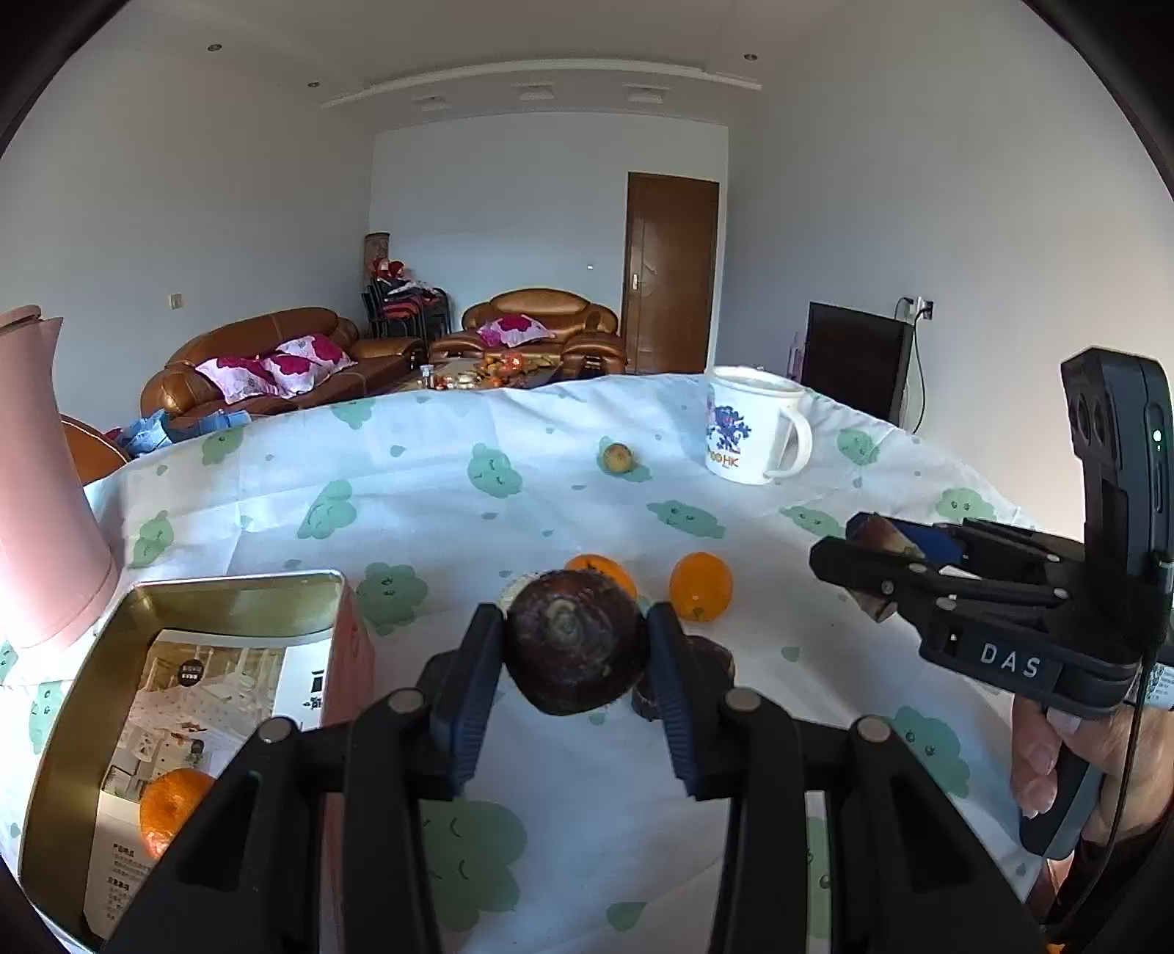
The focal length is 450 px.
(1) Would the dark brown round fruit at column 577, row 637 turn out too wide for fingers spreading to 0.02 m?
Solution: yes
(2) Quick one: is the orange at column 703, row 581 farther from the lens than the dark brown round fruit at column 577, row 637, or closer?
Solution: farther
